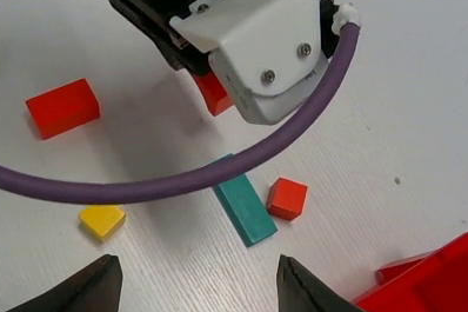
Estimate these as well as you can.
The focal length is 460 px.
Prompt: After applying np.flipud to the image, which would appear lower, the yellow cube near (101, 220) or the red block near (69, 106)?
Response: the red block

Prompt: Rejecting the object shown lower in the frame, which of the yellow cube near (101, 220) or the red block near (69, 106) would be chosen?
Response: the red block

